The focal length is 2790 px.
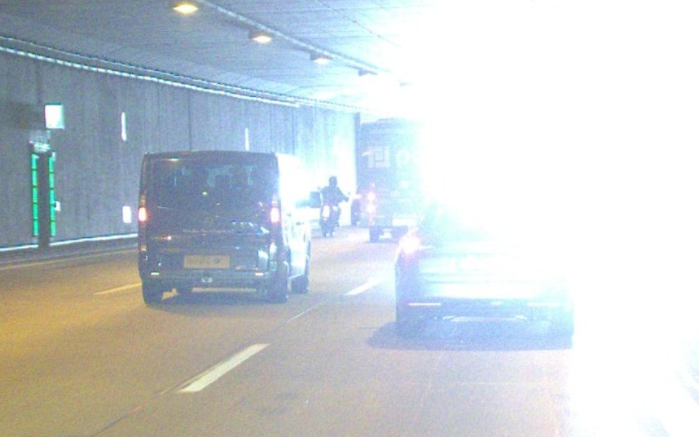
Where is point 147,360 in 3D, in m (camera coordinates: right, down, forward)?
(-1.73, 1.21, 24.01)

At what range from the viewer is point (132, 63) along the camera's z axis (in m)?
69.9

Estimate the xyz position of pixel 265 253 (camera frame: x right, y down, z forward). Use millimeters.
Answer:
(-1029, 428, 34295)

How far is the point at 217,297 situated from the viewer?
34.3 meters

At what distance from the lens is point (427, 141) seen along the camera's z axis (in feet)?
233

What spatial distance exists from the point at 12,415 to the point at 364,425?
92.0 inches

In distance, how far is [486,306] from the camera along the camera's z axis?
2639 centimetres

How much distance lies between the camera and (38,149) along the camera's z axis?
59.3m

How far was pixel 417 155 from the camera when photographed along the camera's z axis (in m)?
71.0

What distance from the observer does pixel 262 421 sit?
703 inches

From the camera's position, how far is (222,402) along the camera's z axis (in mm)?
19254

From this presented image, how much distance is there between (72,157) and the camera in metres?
62.8

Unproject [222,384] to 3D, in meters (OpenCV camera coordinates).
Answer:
(-0.95, 1.24, 21.02)
